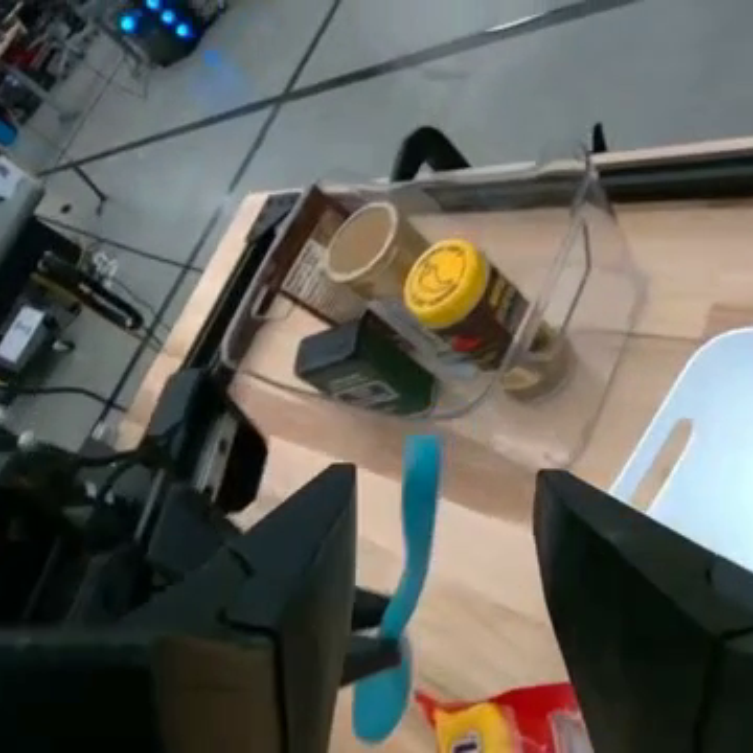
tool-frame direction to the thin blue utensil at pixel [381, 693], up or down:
down
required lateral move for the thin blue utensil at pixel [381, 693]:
left
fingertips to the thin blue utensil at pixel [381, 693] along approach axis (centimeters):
5.9
